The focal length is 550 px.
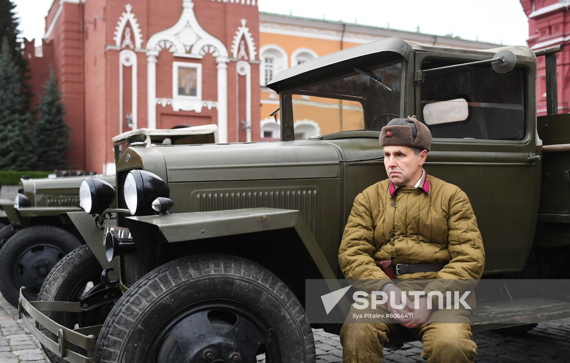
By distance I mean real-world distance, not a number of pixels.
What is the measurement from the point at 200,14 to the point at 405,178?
21.8 meters

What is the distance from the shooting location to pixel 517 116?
3670 mm

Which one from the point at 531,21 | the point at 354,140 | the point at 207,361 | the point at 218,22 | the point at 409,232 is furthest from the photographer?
the point at 218,22

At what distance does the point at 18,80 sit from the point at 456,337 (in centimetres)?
2676

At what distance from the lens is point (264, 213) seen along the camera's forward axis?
2.59m

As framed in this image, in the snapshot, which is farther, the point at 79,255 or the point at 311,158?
the point at 79,255

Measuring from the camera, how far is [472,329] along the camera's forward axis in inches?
113

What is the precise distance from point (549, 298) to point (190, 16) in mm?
21260

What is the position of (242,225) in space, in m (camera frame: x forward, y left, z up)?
(2.47, 0.19, -0.20)

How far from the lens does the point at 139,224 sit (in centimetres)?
262

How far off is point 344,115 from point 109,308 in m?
1.96

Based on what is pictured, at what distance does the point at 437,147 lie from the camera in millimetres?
3336

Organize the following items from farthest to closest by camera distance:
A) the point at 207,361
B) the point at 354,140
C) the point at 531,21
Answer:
the point at 531,21 → the point at 354,140 → the point at 207,361

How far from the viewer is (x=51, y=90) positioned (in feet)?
80.4

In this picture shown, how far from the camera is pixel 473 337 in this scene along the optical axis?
4.68m

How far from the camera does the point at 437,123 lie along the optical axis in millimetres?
3459

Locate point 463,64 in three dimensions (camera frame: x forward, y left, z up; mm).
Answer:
(3082, -995, 655)

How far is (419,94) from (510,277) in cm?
149

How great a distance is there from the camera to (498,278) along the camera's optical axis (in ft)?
12.3

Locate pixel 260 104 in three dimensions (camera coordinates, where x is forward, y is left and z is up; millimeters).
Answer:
(24844, 1088, 3465)

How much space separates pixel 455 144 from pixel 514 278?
44.4 inches

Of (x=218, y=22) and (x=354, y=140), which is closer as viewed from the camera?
(x=354, y=140)
